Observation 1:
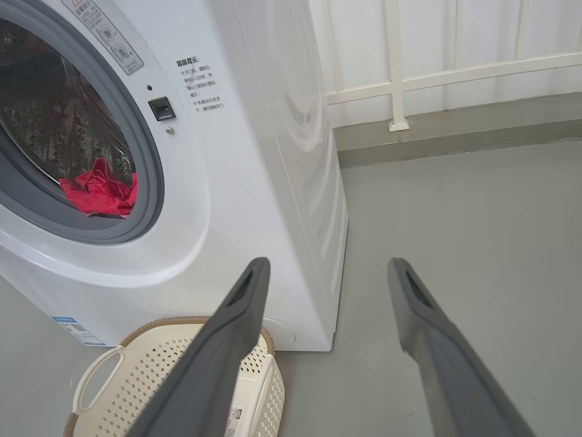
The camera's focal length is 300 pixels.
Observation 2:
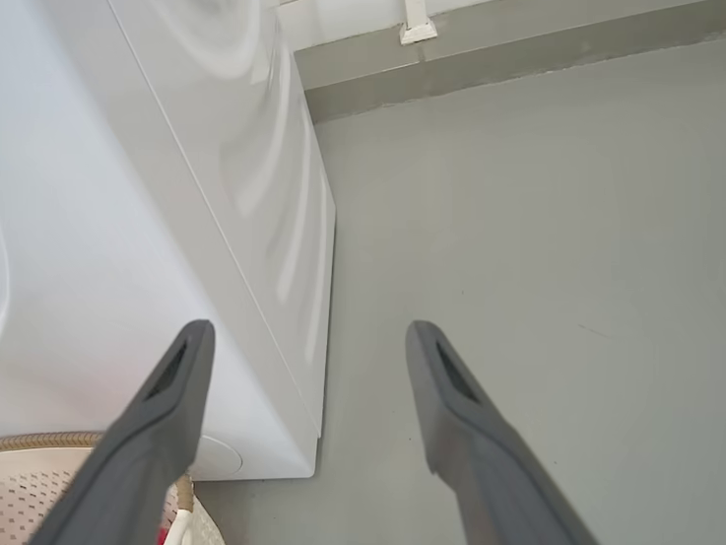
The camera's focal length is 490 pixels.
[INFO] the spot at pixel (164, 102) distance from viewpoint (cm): 24.0
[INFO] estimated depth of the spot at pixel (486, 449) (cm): 7.5
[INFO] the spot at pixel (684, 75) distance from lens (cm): 83.3
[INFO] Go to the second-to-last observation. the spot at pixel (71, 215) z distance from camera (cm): 48.8
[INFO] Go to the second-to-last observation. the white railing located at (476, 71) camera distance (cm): 100.4
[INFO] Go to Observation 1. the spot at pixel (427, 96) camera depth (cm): 114.6
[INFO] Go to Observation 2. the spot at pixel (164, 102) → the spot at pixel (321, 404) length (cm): 32.8
